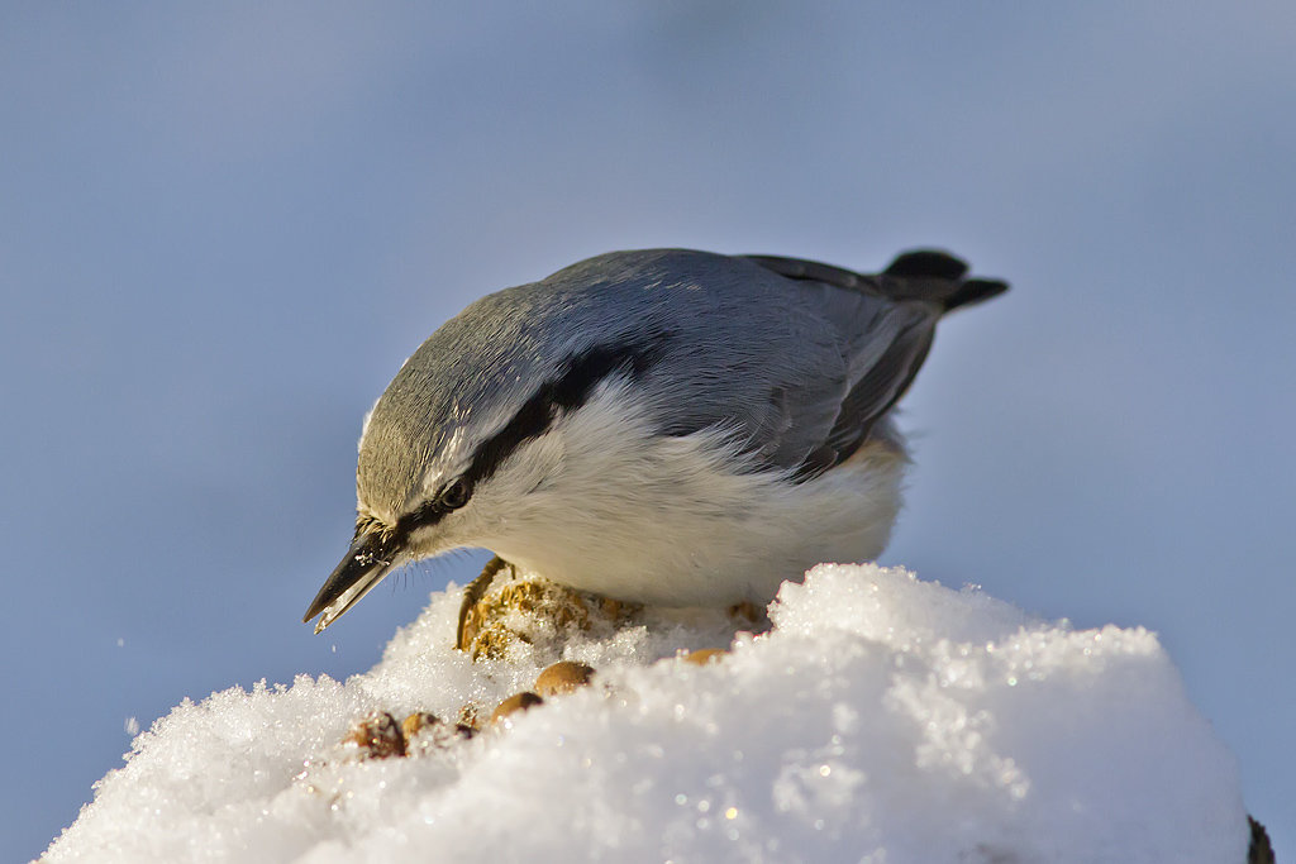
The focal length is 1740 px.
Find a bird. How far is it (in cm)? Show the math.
Pixel: (654, 425)
Edge pixels: (360, 492), (1008, 285)
Size in the image = √((1008 - 360)² + (492 - 285)²) = 680 px
Real size ≈ 11.3 cm
Distance from the camera = focal length × real size / size in the image = 1740 × 11.3 / 680 = 28.9 cm
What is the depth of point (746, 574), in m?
0.292
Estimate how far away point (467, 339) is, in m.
0.275
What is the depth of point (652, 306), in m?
0.298
